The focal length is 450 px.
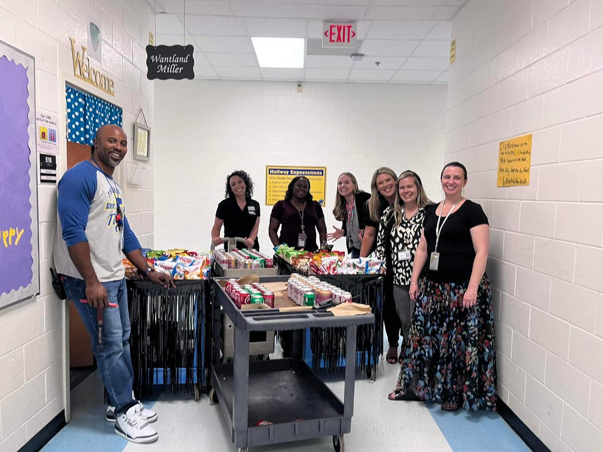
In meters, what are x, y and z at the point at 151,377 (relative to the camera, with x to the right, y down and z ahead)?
(-0.95, 0.97, 2.85)

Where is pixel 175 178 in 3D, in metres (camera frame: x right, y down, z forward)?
(-1.79, -0.67, 6.37)

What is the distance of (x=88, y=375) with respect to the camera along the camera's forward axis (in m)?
3.25

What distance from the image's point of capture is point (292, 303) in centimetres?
244

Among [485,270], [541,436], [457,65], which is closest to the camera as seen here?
[541,436]

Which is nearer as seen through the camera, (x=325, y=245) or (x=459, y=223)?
(x=459, y=223)

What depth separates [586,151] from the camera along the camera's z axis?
213 cm

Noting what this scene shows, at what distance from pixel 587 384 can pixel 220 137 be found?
17.3 feet

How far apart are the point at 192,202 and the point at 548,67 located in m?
4.92

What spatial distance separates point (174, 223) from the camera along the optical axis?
6.45m

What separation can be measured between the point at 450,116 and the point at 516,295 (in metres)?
1.78

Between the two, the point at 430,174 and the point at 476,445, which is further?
the point at 430,174

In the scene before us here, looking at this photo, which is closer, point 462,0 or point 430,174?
point 462,0

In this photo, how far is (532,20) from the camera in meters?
2.64

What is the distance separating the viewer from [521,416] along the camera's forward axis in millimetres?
2642

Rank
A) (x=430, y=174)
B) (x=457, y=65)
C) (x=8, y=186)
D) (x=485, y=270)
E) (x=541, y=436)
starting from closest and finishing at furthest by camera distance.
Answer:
(x=8, y=186) → (x=541, y=436) → (x=485, y=270) → (x=457, y=65) → (x=430, y=174)

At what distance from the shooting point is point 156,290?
109 inches

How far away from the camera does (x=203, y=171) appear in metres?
6.37

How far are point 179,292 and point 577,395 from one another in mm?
2207

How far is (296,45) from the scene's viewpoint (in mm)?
4915

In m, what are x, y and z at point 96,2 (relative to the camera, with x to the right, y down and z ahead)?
(-1.35, -1.47, 2.96)

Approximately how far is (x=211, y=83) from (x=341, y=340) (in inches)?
174

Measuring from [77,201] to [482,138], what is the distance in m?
2.66
